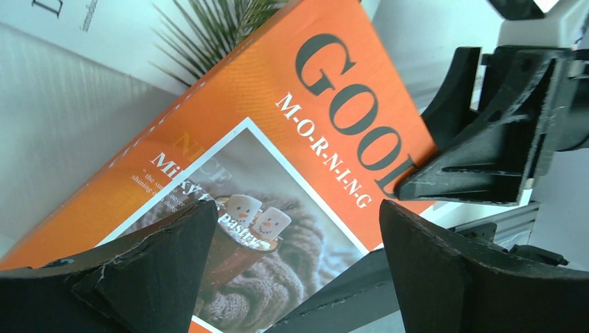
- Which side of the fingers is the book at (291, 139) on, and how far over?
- Left: 0.3 centimetres.
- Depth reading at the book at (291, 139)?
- 19.0 centimetres.
